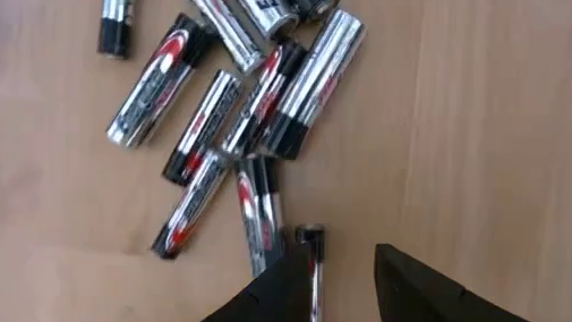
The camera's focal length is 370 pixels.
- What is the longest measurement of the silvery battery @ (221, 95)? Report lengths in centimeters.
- About 4.2 cm.
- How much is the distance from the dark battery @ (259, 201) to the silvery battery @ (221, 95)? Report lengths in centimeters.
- About 3.7 cm.
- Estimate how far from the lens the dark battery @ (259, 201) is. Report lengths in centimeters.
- About 11.9 cm.
